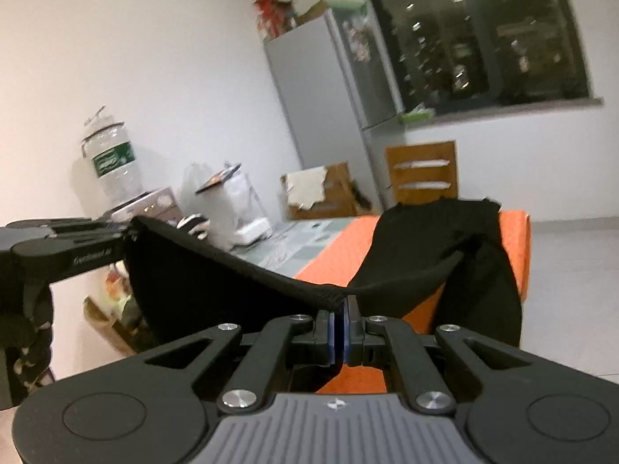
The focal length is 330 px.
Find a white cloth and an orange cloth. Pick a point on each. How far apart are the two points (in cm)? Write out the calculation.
White cloth: at (303, 186), depth ~ 188.3 cm
Orange cloth: at (338, 262), depth ~ 95.3 cm
Gap across the image ~ 37.7 cm
Depth gap = 188.3 - 95.3 = 93.0 cm
Straight-line distance = sqrt(gap across the image**2 + depth gap**2) = sqrt(37.7**2 + 93.0**2) = 100.4 cm
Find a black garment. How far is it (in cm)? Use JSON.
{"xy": [444, 234], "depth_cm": 84.1}
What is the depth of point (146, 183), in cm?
127.6
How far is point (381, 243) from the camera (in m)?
0.92
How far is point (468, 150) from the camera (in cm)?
218.2
